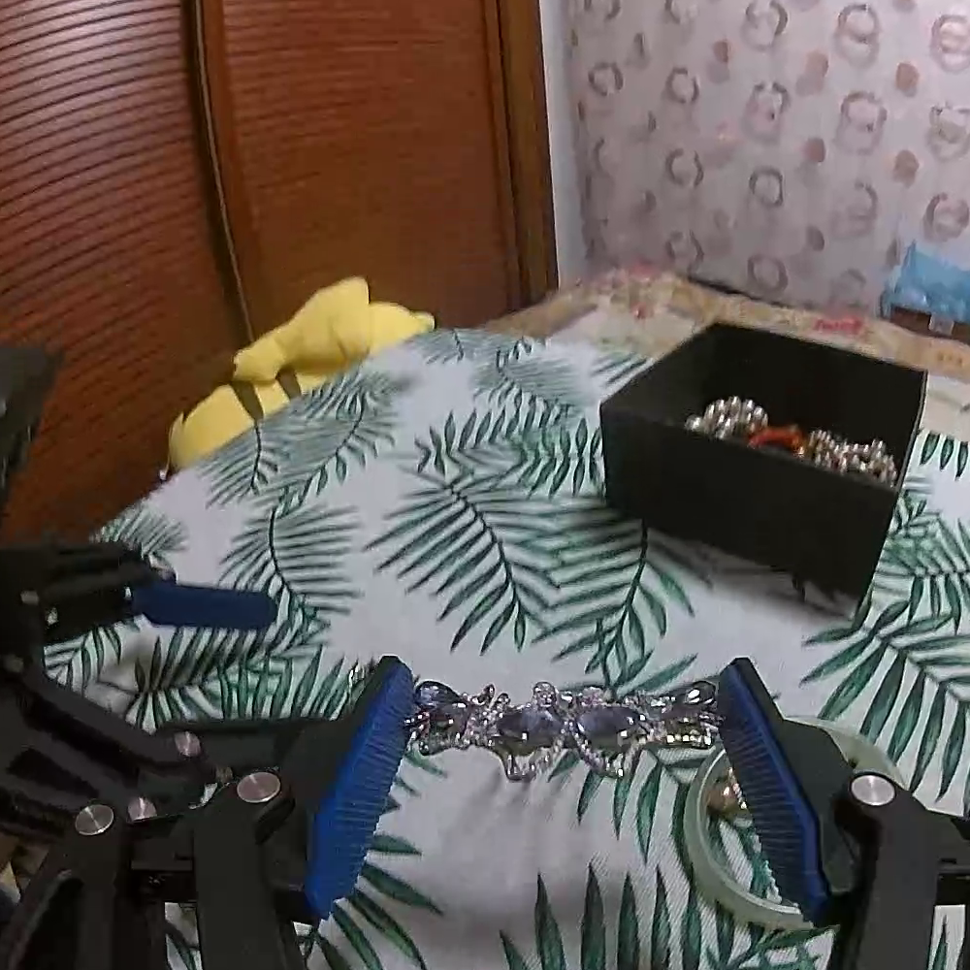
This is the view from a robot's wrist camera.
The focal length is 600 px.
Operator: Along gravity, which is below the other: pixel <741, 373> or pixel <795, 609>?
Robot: pixel <795, 609>
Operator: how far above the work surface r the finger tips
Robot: roughly 66mm
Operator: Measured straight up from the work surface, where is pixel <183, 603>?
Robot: roughly 40mm
